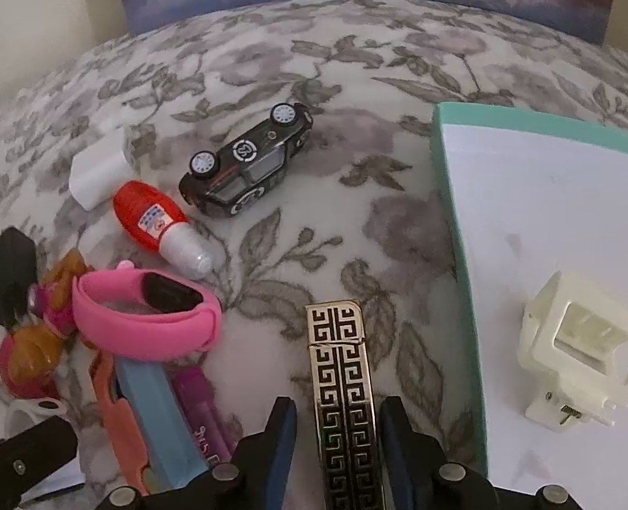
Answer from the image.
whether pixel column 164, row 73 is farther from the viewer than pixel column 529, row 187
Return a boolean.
True
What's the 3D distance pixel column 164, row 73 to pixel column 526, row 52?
As the crow flies, pixel column 164, row 73 to pixel column 526, row 52 is 12.6 in.
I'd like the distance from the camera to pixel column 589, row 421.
Relative to the camera, pixel column 589, row 421 sits at a depth of 3.8 in.
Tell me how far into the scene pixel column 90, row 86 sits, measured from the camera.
From the viewpoint of this photo, pixel column 90, row 86 is 12.0 in away.
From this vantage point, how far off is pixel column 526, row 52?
Pixel column 526, row 52 is at a depth of 9.1 in.
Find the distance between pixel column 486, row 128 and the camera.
The distance from the camera to pixel column 486, row 128 is 6.2 in.
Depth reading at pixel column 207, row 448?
Pixel column 207, row 448 has a depth from the camera of 4.2 in.
